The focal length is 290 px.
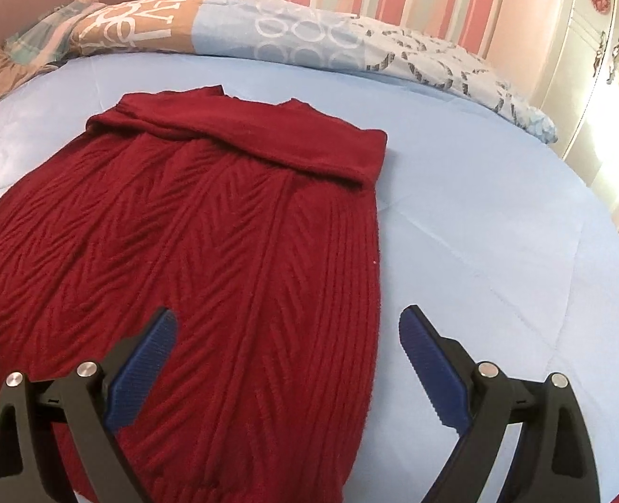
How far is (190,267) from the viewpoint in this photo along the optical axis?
7.97 inches

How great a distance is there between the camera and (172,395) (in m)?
0.141

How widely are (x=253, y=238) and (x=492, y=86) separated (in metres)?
0.966

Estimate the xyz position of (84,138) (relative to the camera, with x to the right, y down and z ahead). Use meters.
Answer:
(-0.298, -0.147, 0.283)

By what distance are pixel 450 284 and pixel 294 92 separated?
1.499ft

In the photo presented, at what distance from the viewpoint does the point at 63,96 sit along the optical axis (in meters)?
0.405

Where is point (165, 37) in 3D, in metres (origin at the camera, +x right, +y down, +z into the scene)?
(-0.413, -0.626, 0.610)

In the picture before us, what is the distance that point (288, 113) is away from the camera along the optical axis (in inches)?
14.89

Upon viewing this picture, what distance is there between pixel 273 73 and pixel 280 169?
42.5 cm

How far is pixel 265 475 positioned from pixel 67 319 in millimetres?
163

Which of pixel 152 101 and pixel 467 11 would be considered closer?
pixel 152 101

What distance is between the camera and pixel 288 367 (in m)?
0.168

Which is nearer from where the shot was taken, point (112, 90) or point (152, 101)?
point (152, 101)

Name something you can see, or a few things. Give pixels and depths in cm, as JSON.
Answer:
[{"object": "rolled patterned duvet", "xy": [285, 36], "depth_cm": 62.3}]

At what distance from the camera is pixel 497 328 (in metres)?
0.229

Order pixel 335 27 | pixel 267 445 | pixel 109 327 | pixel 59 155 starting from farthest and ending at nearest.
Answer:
1. pixel 335 27
2. pixel 59 155
3. pixel 109 327
4. pixel 267 445

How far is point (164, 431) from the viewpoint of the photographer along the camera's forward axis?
124 millimetres

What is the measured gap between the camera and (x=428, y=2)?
3.588ft
